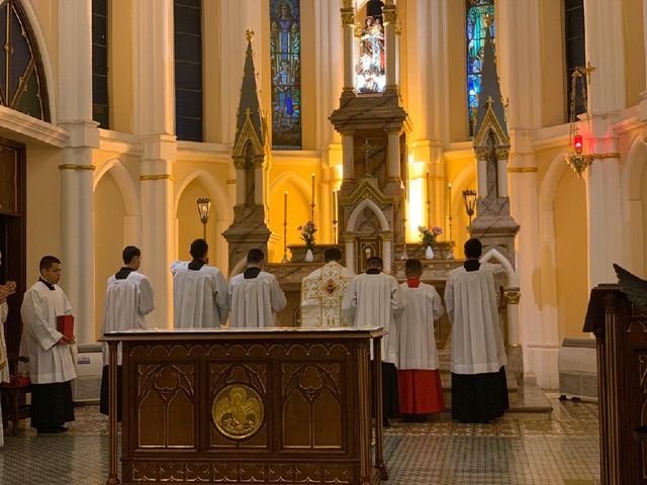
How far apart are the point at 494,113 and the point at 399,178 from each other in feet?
6.33

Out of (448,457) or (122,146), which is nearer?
(448,457)

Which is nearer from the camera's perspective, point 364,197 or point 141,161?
point 364,197

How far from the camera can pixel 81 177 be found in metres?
16.2

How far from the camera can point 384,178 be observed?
1688cm

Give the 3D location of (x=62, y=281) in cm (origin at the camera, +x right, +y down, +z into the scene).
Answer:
(-401, 60, 1614)

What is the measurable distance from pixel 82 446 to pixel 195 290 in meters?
2.59

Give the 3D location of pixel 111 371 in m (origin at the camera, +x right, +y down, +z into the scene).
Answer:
(-1.48, 0.90, 7.36)

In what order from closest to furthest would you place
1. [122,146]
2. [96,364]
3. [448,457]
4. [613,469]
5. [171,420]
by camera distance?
1. [613,469]
2. [171,420]
3. [448,457]
4. [96,364]
5. [122,146]

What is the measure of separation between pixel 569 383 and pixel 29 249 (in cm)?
806

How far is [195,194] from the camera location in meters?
20.4

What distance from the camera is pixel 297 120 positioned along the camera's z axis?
857 inches

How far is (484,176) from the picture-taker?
15.7 m

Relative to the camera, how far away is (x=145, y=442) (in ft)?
24.9

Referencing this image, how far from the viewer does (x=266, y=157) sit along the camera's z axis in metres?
17.8

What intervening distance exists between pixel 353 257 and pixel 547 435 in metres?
5.76

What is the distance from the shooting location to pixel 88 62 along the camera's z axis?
53.3ft

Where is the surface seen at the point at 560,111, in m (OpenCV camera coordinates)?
(4.39, -2.42, 19.45)

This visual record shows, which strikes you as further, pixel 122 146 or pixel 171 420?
pixel 122 146

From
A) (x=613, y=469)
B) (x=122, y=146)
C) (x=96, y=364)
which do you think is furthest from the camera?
(x=122, y=146)

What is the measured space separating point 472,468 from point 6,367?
195 inches

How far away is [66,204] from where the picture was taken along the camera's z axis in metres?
16.1

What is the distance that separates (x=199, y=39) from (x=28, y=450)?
1234 centimetres
